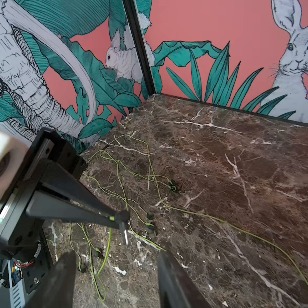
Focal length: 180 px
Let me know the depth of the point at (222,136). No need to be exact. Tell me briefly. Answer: The z-distance from the camera to the point at (222,136) is 23 in.
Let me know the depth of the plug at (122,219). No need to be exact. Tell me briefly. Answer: The z-distance from the camera to the plug at (122,219) is 6 in.
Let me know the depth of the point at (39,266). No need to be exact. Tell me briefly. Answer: The z-distance from the camera to the point at (39,266) is 16 in.
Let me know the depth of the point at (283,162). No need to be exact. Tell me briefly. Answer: The z-distance from the camera to the point at (283,162) is 19 in.
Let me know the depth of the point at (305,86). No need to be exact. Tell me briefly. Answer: The z-distance from the camera to the point at (305,86) is 21 in.
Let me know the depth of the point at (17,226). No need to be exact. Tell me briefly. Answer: The z-distance from the camera to the point at (17,226) is 5 in.
